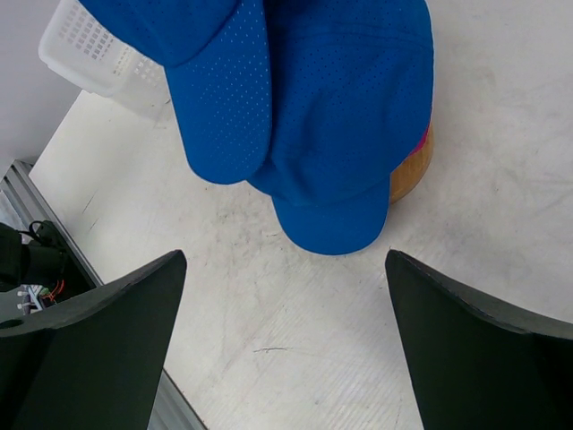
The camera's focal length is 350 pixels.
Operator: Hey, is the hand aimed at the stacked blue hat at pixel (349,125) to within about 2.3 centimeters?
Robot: no
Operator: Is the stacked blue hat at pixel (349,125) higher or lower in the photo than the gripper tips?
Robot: higher
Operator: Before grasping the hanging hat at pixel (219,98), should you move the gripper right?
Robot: no
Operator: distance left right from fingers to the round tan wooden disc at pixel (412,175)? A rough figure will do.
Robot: right 13 centimeters
